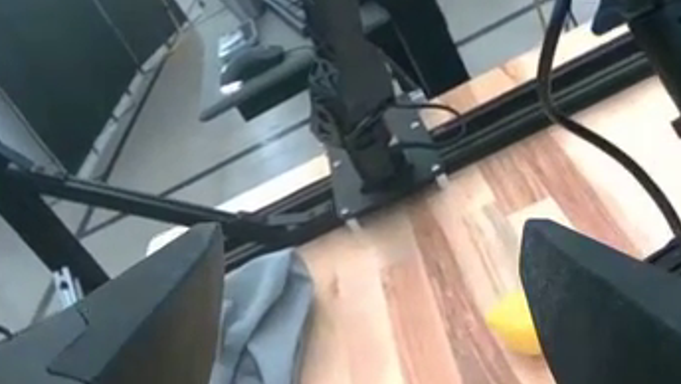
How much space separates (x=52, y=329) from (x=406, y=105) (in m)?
0.743

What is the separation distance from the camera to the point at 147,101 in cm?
488.4

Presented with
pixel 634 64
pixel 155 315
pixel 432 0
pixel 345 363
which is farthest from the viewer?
pixel 432 0

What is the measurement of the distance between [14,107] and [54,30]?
692 millimetres

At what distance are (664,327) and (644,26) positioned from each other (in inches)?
10.96

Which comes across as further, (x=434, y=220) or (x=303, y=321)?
(x=434, y=220)

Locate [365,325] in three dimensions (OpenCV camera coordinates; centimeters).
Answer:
(2.1, 11.7, 58.5)

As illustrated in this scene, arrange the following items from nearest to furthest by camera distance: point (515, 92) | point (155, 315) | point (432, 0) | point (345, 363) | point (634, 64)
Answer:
point (155, 315) → point (345, 363) → point (634, 64) → point (515, 92) → point (432, 0)

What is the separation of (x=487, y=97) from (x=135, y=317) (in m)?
0.751

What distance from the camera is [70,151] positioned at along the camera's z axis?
4.082 meters

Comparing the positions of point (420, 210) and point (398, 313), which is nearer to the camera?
point (398, 313)

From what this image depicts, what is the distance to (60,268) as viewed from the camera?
72.2cm

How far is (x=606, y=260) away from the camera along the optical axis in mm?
89

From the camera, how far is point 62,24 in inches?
166.56

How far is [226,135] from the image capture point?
11.653ft

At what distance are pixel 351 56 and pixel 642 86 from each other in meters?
0.306

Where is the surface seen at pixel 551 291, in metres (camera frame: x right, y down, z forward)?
(0.031, 0.015, 0.099)

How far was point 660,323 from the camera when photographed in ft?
0.240

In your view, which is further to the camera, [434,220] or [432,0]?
[432,0]

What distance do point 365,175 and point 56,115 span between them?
12.533ft

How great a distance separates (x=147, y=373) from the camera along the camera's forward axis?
0.240ft

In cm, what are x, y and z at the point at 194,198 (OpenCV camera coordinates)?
(-70.8, 2.9, 310.6)

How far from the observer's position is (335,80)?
2.011ft
